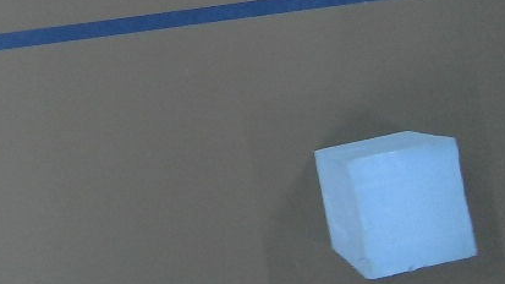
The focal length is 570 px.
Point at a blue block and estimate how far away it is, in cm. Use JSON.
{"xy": [396, 212], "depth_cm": 29.2}
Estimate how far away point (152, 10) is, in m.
0.352
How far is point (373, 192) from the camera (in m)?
0.293
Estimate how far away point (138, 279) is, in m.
0.350
